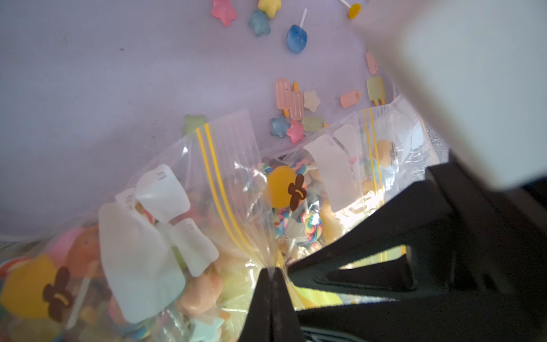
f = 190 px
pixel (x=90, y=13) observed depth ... 12.6 centimetres.
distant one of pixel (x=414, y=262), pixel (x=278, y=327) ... Pixel (x=414, y=262).
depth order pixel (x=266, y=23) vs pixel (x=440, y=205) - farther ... Pixel (x=266, y=23).
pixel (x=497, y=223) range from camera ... 6.1 centimetres.
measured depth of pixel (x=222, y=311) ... 11.2 centimetres.
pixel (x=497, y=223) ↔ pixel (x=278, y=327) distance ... 7.7 centimetres.
